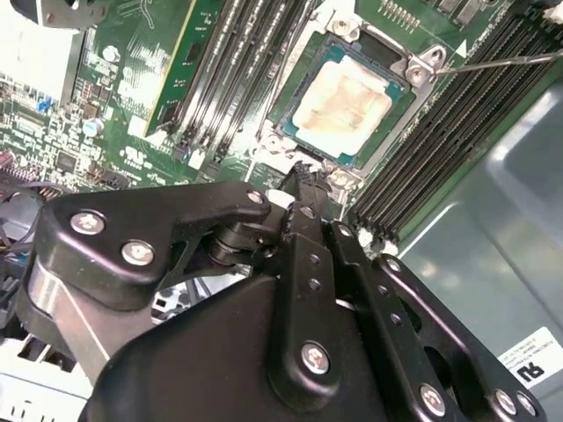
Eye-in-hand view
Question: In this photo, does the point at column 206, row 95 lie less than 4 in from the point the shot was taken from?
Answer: no

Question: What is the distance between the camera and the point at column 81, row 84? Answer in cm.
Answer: 19.3 cm

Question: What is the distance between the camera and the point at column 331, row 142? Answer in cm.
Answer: 19.7 cm

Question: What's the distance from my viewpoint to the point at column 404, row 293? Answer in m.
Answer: 0.108 m

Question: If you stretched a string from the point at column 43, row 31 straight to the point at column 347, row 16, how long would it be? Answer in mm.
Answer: 150 mm

